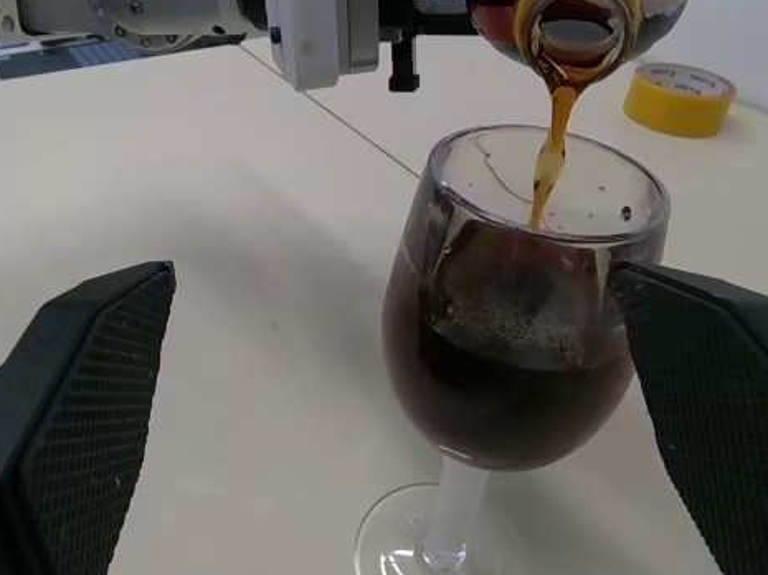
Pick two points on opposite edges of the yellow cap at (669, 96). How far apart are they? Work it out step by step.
True span ~ 8.4 cm
Edges: (630, 84), (724, 115)
Apparent span = sqrt((724 - 630)**2 + (115 - 84)**2) = 99 px
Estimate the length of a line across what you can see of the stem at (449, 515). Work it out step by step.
True span ~ 1.6 cm
Edges: (435, 511), (475, 522)
Apparent span = sqrt((475 - 435)**2 + (522 - 511)**2) = 41 px
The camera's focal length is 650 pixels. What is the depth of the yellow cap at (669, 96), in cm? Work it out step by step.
Depth = focal length * true span / apparent span = 650 * 8.4 / 99 = 55.2 cm
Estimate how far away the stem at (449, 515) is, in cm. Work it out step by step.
Depth = focal length * true span / apparent span = 650 * 1.6 / 41 = 25.4 cm
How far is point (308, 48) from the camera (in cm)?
20.3
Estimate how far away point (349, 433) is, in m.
0.300
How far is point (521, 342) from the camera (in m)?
0.166
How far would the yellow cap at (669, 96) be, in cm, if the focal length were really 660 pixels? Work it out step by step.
Depth = focal length * true span / apparent span = 660 * 8.4 / 99 = 56.0 cm
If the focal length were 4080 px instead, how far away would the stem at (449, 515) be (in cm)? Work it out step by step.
Depth = focal length * true span / apparent span = 4080 * 1.6 / 41 = 159.2 cm
